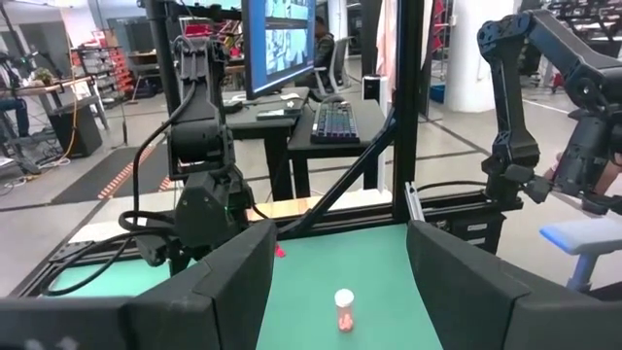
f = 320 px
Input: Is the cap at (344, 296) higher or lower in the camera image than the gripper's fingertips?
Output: Lower
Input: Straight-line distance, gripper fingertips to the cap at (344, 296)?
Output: Roughly 14.8 inches
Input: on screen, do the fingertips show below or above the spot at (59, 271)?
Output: Above
